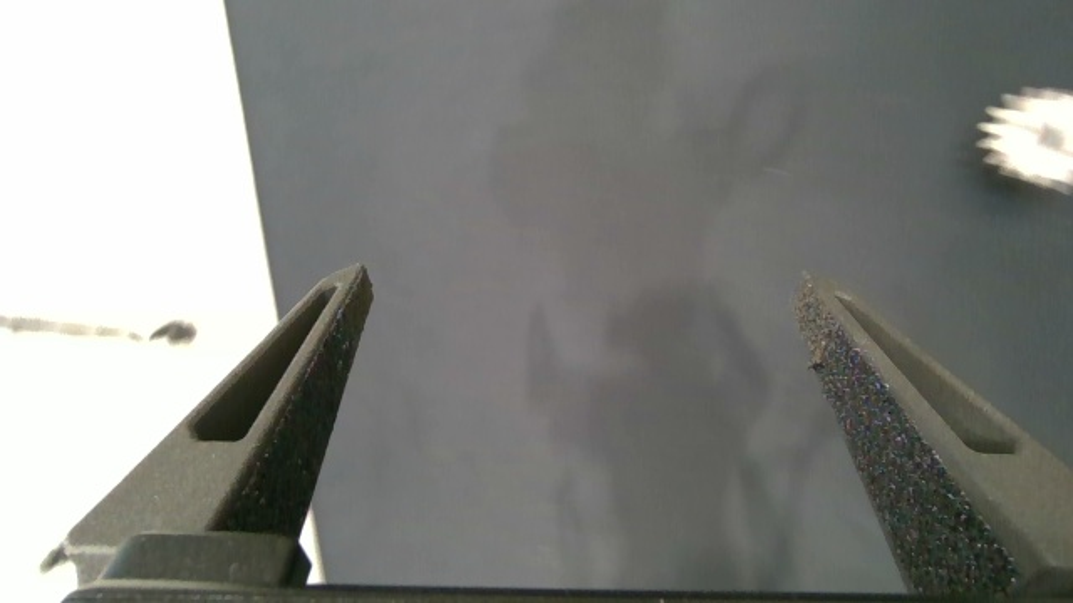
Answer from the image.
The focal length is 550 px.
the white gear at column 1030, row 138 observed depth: 25 cm
